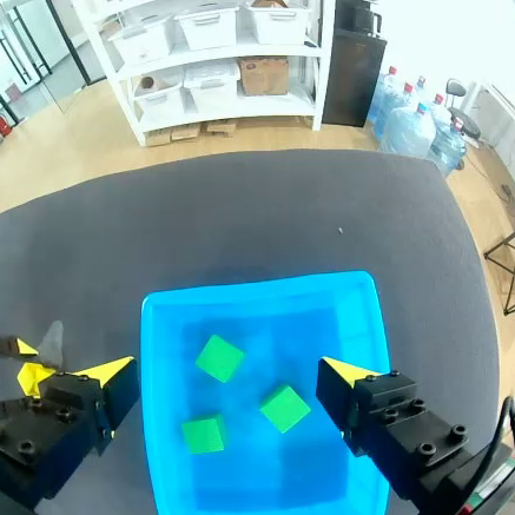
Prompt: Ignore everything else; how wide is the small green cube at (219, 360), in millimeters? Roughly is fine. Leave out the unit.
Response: 32

